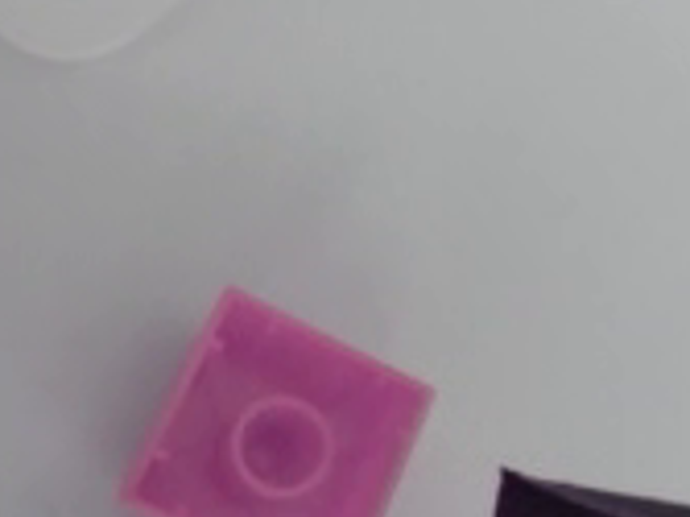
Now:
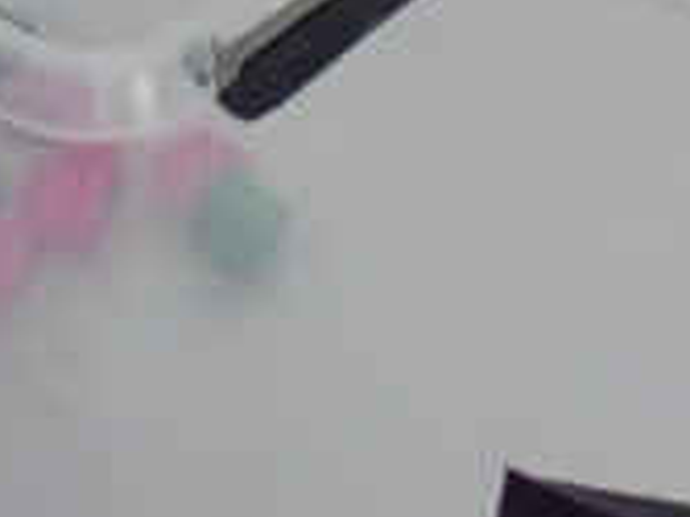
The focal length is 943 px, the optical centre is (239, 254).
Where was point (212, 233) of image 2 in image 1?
out of view
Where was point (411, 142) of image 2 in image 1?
out of view
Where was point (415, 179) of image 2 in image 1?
out of view
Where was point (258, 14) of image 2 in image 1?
out of view
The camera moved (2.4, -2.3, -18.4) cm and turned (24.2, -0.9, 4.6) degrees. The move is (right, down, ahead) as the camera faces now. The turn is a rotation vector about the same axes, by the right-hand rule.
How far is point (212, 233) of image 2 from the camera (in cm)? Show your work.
Same point in image 1: out of view, so can't triangulate
Depth by eye ~ 38.3 cm
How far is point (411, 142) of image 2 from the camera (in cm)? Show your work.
Same point in image 1: out of view, so can't triangulate
Depth by eye ~ 46.0 cm
